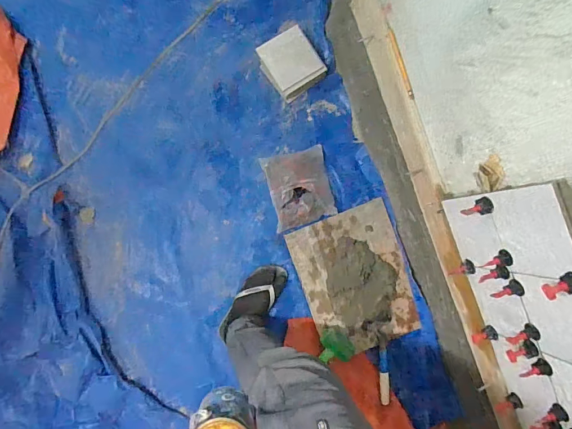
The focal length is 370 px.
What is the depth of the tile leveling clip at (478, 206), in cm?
68.2
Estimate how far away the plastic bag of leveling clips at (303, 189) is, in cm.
115.8
